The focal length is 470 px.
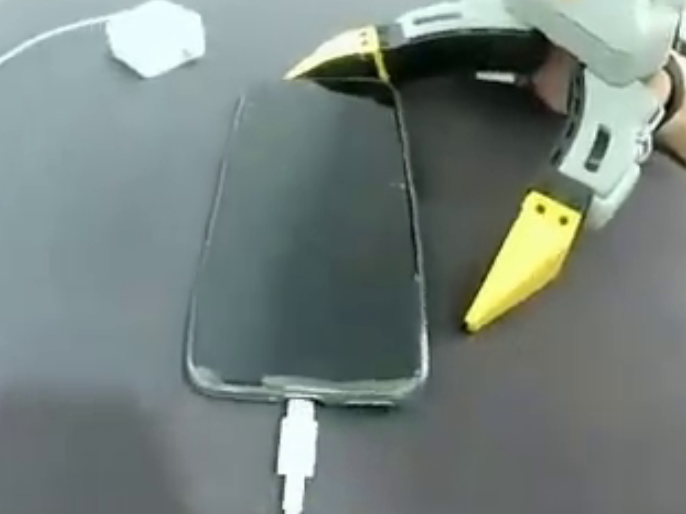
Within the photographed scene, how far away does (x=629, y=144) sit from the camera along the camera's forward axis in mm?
159

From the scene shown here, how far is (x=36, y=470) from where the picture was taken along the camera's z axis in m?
0.115

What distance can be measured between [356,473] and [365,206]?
99 millimetres

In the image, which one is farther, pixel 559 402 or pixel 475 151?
pixel 475 151

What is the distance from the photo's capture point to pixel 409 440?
13.4cm

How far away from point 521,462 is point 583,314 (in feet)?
0.221

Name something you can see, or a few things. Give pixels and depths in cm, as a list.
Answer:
- phone (309,239): 17.3 cm

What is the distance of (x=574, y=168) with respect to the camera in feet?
0.526

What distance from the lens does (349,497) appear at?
12.2 centimetres

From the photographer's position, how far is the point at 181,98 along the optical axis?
0.760ft

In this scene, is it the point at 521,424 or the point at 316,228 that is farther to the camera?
the point at 316,228

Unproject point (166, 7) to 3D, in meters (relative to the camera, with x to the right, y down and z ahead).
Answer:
(-0.102, -0.161, 0.249)

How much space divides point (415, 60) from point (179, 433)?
200mm

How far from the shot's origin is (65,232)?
0.173 meters

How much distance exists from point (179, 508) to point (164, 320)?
0.213 feet

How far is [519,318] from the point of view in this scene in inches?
6.45

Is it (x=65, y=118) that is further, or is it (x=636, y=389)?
(x=65, y=118)

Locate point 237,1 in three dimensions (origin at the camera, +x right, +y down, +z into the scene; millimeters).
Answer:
(-73, -200, 315)
